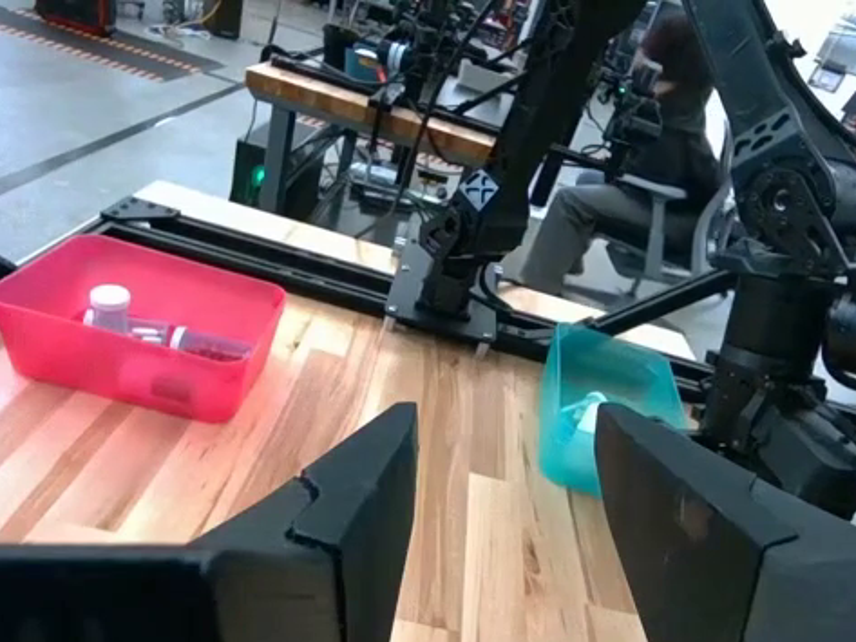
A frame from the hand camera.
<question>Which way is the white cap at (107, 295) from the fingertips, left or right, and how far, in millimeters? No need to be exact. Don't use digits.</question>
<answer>Left: two hundred eighty-seven millimetres.</answer>
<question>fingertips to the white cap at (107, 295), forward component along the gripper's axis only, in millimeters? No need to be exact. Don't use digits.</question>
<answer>Three hundred thirty-five millimetres.</answer>
